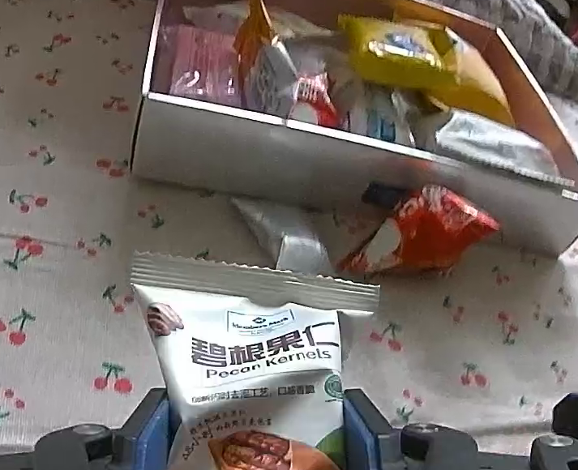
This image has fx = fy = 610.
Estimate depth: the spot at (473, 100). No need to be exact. Around 35 cm.
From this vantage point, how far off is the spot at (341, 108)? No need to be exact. Around 32 cm.
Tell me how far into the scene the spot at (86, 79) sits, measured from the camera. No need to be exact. Around 31 cm.
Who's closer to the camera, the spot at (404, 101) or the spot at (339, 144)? The spot at (339, 144).
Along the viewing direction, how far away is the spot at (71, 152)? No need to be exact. Around 27 cm.
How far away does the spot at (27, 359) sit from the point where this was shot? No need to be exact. Around 20 cm.
